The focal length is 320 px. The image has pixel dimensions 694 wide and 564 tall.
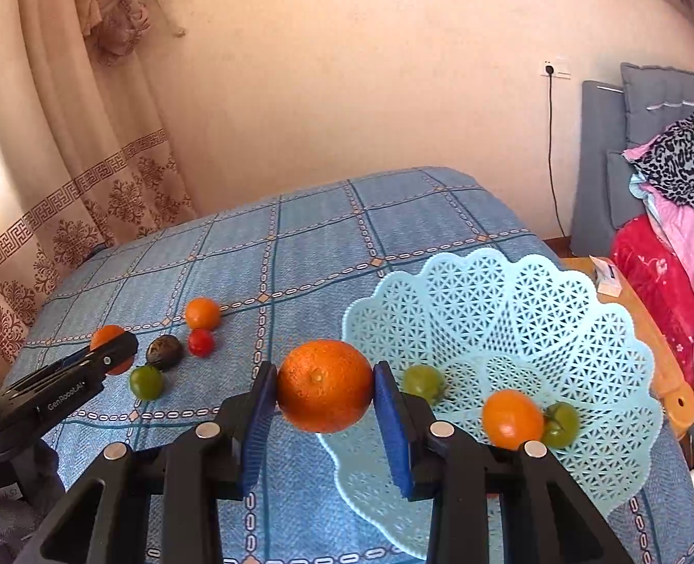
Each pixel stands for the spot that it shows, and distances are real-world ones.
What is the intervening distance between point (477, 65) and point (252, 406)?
1.27 meters

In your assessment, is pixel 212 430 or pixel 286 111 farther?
pixel 286 111

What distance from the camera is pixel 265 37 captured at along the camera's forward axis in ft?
2.64

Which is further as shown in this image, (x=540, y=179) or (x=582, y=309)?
(x=540, y=179)

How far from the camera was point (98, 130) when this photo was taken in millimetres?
568

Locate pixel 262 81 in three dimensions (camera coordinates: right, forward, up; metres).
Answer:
(-0.276, 0.900, 0.694)

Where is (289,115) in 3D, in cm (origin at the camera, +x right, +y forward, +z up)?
(-19.0, 98.9, 58.6)

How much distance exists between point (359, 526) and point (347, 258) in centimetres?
26.6

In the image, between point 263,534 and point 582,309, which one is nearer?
point 263,534

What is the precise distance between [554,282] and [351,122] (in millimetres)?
1001

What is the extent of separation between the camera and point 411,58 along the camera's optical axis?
88.4 centimetres

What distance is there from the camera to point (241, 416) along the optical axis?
3.09 inches

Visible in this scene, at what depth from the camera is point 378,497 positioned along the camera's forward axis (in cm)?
13.0

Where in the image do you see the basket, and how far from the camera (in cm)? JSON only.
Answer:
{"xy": [506, 315], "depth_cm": 22.8}

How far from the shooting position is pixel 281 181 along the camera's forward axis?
1138 mm

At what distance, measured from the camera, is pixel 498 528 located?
0.11 metres

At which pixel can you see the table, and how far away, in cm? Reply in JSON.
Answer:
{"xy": [316, 242], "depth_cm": 39.9}

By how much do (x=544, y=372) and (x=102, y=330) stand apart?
338 mm

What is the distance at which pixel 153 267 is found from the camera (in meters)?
0.43
